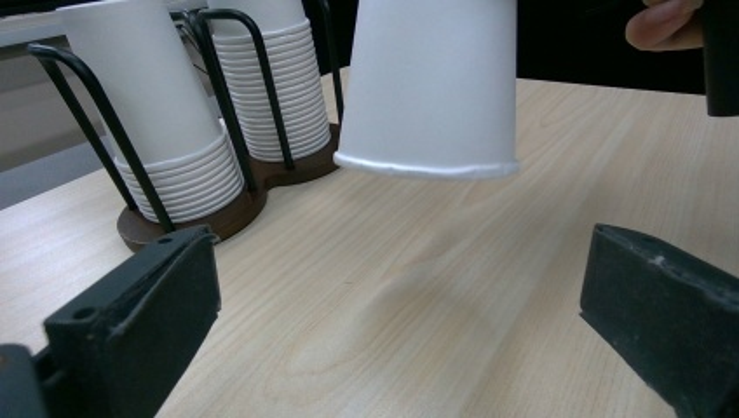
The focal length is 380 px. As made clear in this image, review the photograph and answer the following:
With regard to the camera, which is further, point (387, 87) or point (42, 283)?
point (42, 283)

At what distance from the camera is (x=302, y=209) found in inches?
10.83

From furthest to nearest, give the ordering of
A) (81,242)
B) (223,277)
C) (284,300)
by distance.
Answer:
1. (81,242)
2. (223,277)
3. (284,300)

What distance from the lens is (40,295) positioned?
23.0 centimetres

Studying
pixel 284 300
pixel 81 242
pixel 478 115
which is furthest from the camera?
pixel 81 242

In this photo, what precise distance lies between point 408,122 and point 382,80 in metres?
0.018

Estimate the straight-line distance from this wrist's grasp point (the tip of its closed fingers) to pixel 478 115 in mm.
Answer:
52

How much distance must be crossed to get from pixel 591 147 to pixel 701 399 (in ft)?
0.934

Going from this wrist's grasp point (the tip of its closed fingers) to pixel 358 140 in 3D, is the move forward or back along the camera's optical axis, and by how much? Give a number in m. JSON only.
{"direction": "forward", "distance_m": 0.028}

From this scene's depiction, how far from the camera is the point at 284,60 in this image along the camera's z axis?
274 mm

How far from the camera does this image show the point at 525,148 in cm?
31.3

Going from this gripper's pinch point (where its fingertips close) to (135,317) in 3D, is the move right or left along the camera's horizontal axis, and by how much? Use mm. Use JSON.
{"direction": "left", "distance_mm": 47}

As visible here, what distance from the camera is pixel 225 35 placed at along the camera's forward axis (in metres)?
0.267

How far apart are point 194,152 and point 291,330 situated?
0.132 meters

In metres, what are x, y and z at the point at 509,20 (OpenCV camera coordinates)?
(0.051, -0.068, 0.136)

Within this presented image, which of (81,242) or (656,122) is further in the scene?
(656,122)

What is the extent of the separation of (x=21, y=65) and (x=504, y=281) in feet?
5.373

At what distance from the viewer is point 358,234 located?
0.245 meters

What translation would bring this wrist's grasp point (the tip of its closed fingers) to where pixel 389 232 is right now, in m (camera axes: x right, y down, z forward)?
(0.003, 0.007, 0.129)

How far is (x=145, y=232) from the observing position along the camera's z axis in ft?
0.829

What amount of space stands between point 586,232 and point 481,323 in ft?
0.314

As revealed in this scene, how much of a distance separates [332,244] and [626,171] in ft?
0.710

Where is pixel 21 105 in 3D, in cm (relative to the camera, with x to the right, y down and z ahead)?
(-114.6, -34.2, 123.6)

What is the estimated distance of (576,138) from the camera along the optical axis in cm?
31.9

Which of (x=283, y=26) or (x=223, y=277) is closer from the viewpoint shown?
(x=223, y=277)

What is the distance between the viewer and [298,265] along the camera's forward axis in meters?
0.226

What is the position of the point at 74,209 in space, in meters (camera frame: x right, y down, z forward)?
(-0.249, 0.000, 0.316)
